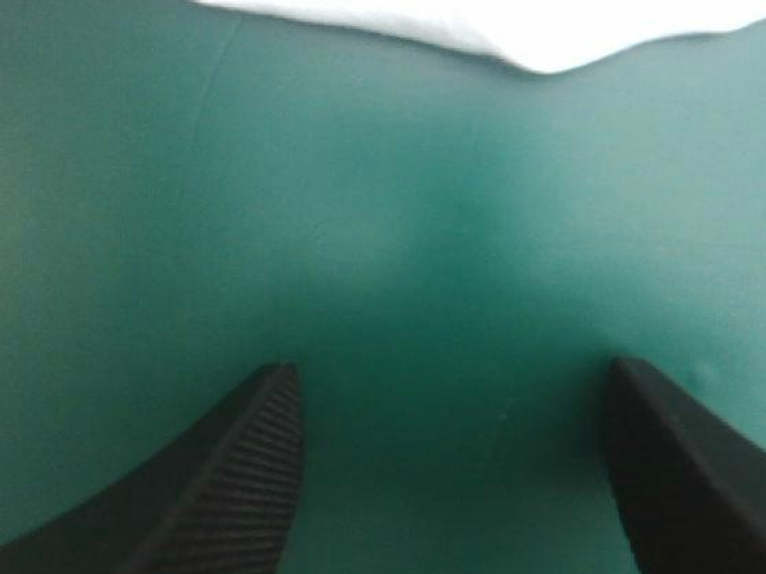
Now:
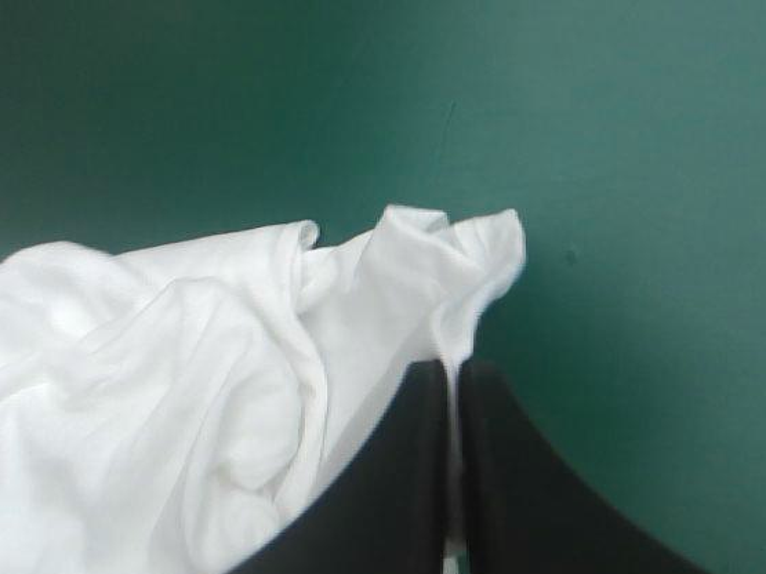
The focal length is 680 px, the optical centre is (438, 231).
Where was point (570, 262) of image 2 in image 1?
[721, 387]
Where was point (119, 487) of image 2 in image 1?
out of view
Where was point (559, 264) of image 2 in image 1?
[699, 388]
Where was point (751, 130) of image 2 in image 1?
out of view
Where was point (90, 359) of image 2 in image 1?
out of view
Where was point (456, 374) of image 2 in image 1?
on the gripper
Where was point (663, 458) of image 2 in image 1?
out of view
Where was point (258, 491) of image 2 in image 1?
out of view
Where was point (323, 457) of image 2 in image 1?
out of view
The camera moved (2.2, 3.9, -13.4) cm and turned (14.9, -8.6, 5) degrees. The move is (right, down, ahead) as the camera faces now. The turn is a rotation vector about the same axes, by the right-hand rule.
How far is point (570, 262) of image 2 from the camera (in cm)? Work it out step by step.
In image 1: (721, 387)
Lens distortion: small
With the camera's turn undone = (721, 387) rotated by (-14.9, 8.6, -5) degrees = (912, 577)
Parallax in x = 912 − 570 = 342 px
Pixels from centre = 912 − 438 = 474 px
Depth = (focal length × move right − pixels from centre × move ahead) ÷ parallax = (680 × 2.2 − 474 × (-13.4)) ÷ 342 = (1496 − (-6351.6)) ÷ 342 = 7847.6 ÷ 342 = 22.9 cm
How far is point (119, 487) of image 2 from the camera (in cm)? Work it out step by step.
In image 1: out of view, so can't triangulate
Estimated depth ≈ 21.6 cm
